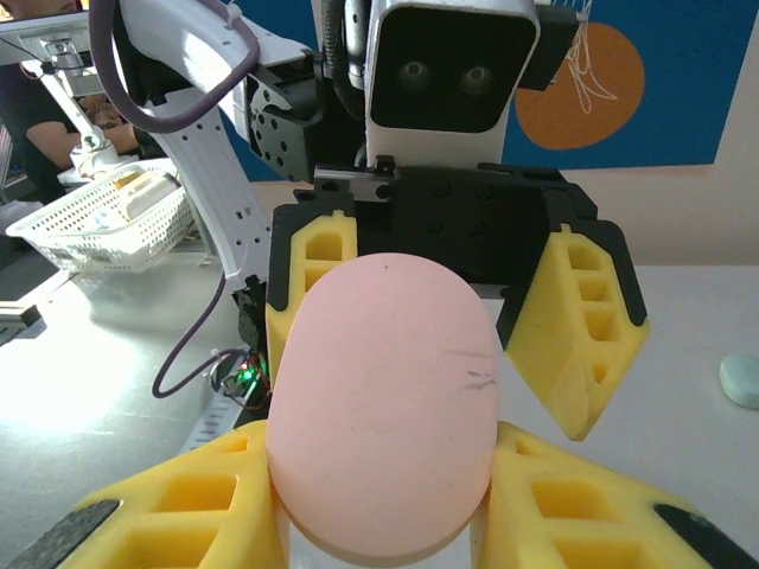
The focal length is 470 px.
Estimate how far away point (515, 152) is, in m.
0.676
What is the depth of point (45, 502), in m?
0.459
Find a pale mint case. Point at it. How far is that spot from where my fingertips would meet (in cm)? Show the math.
Where the fingertips would meet: at (383, 451), depth ≈ 9.4 cm
Pale mint case: at (741, 382), depth ≈ 45.2 cm
Ahead = object depth − fingertip depth = 45.2 − 9.4 = 35.8 cm
Right of the fingertips ≈ 35.8 cm
Down from the fingertips ≈ 6.4 cm
Total distance = √(ahead² + right² + down²) = √(35.8² + 35.8² + 6.4²) = 51.0 cm
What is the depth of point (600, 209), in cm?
69.9
